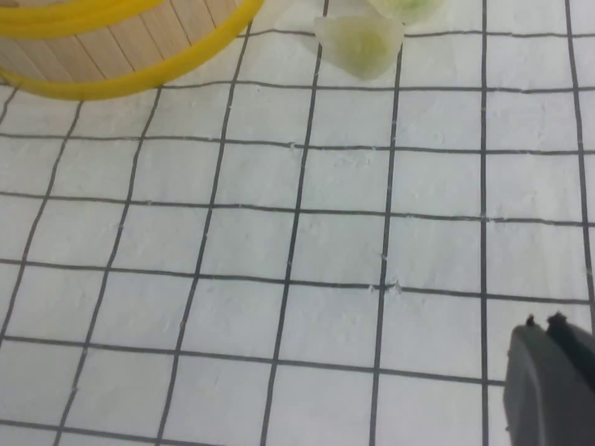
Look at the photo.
greenish dumpling in view: yep
